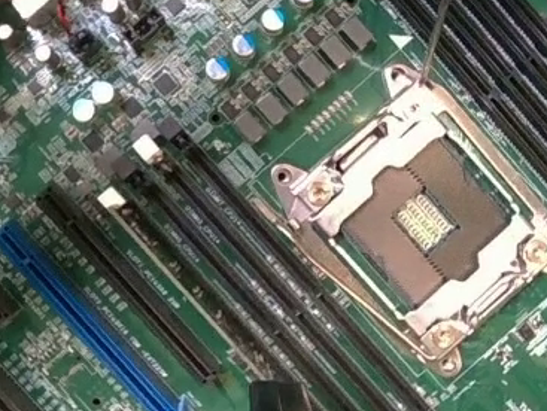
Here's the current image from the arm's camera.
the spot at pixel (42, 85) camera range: 0.21 metres.
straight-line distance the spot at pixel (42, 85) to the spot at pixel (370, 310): 0.14 metres.
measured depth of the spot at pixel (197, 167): 0.21 metres.
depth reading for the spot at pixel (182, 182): 0.21 metres.
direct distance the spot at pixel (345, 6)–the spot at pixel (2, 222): 0.15 metres.
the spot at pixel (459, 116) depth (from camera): 0.22 metres.
